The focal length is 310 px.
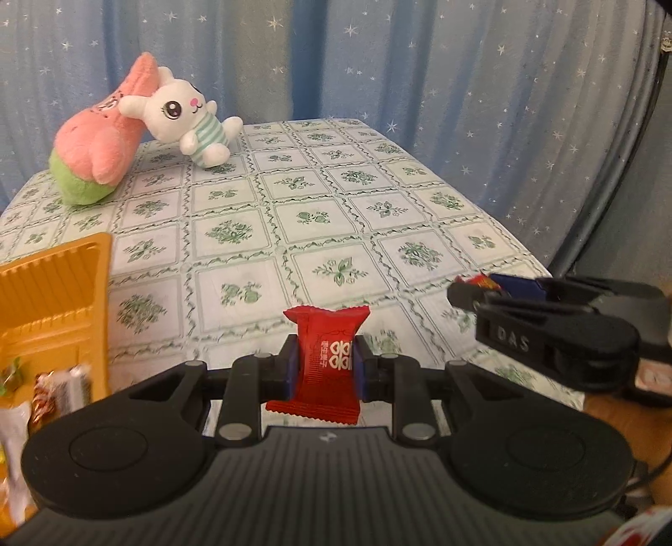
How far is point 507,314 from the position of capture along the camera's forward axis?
0.14 metres

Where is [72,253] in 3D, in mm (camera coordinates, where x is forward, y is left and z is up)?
(218, 235, 12)

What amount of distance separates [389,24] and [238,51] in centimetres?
34.1

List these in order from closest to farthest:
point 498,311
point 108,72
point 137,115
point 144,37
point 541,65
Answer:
point 498,311, point 137,115, point 144,37, point 108,72, point 541,65

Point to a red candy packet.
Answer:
(324, 361)

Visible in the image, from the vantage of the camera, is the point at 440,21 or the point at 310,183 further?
the point at 440,21

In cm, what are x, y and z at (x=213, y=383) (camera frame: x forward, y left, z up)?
(9.0, 3.6, -3.7)

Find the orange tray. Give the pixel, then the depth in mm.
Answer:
(63, 290), 225 mm

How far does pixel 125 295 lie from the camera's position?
26.5 cm

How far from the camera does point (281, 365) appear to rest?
10.2cm

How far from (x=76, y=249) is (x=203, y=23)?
60.8cm

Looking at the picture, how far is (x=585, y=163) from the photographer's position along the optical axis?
0.78m

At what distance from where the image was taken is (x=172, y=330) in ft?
0.81

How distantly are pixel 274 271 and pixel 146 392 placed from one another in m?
0.23

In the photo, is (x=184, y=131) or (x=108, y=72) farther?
(x=108, y=72)

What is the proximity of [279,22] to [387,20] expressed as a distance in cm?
24.6

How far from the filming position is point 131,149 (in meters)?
0.36

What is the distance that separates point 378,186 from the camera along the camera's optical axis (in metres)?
0.44

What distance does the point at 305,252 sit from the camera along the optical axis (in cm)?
33.0
